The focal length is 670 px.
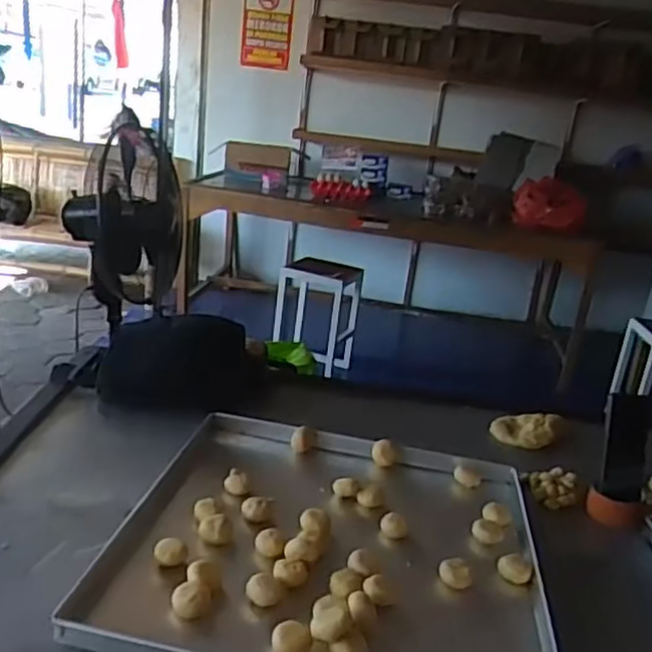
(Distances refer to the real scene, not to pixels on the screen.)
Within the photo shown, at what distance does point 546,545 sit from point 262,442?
463 mm

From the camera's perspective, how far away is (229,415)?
1131 mm

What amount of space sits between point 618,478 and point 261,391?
616 millimetres

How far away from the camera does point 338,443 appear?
3.602 feet

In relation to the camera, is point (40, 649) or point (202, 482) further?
point (202, 482)

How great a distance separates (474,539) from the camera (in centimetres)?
92.8

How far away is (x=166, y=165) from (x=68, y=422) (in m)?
0.91

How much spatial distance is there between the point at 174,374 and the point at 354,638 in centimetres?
63.5

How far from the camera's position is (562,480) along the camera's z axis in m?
1.08

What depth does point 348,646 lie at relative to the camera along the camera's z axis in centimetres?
68.8

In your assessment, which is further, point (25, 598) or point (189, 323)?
point (189, 323)

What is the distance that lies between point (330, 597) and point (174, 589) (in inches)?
6.89

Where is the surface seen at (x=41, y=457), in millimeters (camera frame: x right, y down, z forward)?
(-421, 195, 996)

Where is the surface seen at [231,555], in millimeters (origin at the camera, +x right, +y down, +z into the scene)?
(-118, 284, 836)

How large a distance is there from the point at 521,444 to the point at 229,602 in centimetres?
65.1

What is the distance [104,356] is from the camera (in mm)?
1230

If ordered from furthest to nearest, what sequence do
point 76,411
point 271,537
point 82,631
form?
1. point 76,411
2. point 271,537
3. point 82,631

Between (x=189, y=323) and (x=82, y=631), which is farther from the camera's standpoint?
(x=189, y=323)

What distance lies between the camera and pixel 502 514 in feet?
3.14

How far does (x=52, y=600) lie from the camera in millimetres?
731

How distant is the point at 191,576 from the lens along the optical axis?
0.76 m

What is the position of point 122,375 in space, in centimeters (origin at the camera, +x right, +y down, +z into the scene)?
(-35.5, 8.7, 117.9)

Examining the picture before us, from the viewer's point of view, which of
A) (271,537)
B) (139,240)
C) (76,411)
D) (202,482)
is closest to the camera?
(271,537)
